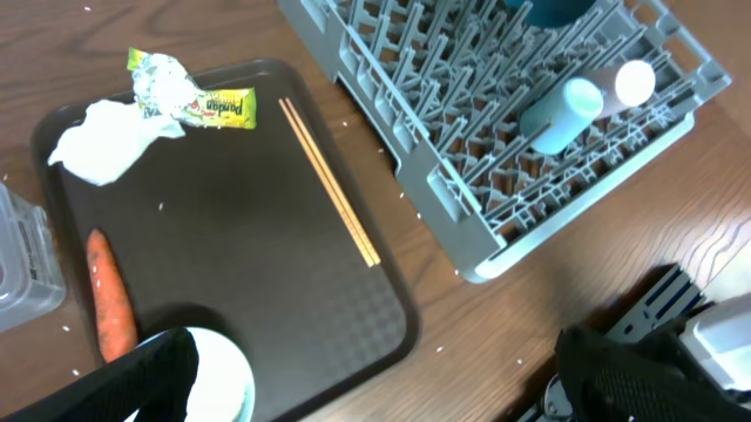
1. Turning the photo 90 degrees so its right edge becomes the bottom, would the carrot be above or below the gripper?
A: above
B: below
A
2. Seen through the back of a slide of this image, which side holds the carrot, right or left?
A: left
B: right
B
